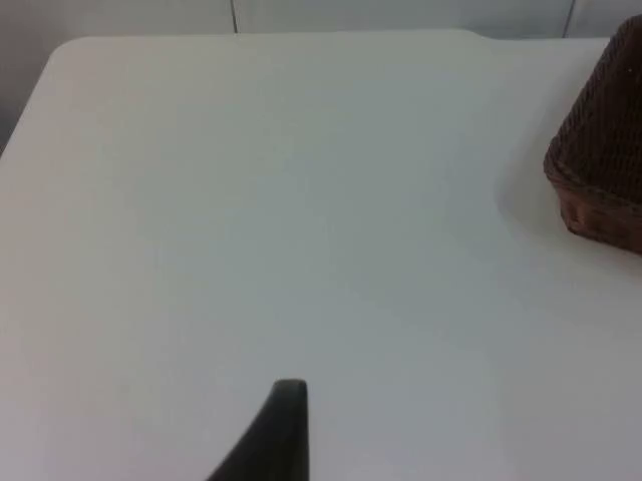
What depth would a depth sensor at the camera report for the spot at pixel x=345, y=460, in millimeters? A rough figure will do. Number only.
400
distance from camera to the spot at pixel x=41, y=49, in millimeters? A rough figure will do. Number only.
741
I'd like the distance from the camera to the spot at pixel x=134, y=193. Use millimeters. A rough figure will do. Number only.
561
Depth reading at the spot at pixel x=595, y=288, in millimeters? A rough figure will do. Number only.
490
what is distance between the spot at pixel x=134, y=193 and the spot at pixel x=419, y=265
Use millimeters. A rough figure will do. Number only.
264
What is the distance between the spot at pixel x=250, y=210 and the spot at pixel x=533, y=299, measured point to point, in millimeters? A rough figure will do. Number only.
249
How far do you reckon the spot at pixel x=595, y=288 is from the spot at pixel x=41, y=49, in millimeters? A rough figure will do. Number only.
664
